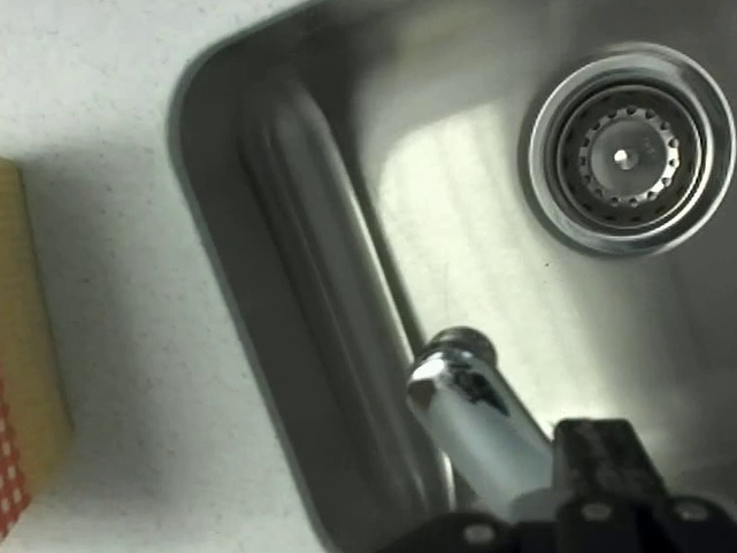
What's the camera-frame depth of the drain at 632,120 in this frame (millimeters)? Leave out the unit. 494
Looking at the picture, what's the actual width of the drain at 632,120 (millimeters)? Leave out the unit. 119
